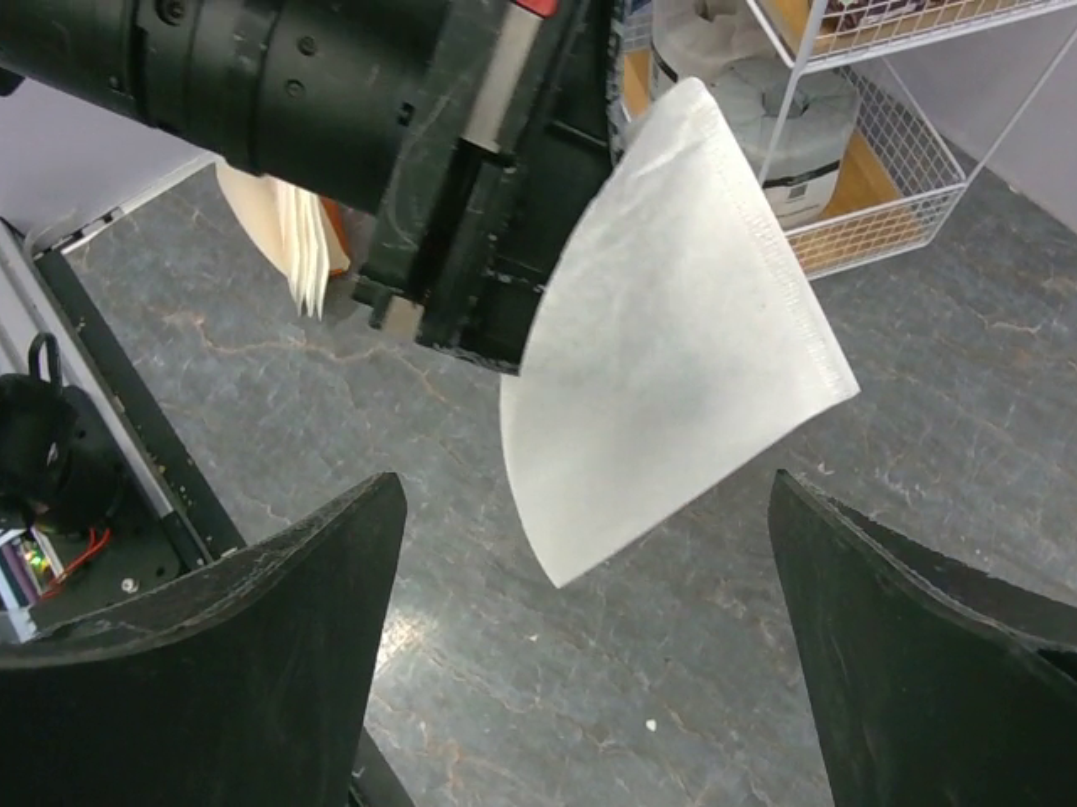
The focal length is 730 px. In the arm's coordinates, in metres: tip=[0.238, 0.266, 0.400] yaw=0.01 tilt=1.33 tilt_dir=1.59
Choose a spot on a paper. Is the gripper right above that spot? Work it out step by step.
Paper: pixel (684, 360)
Going straight down, the gripper lands at: (603, 672)
Error right in the image ≈ 0.028 m
Error up in the image ≈ 0.053 m
Image right, in the arm's axes = (cos(yaw), sin(yaw)) = (cos(0.01), sin(0.01)) = (1.000, 0.010)
Image up, in the arm's axes = (-sin(yaw), cos(yaw)) = (-0.010, 1.000)
Move = error right * image right + error up * image up = 0.028 * (1.000, 0.010) + 0.053 * (-0.010, 1.000) = (0.027, 0.053) m
New position = tip + move = (0.238, 0.266) + (0.027, 0.053) = (0.265, 0.319) m
Length of the move = sqrt(0.027^2 + 0.053^2) = 0.059 m
Lined up (within 0.02 m)? 0.059 >= 0.02, so no
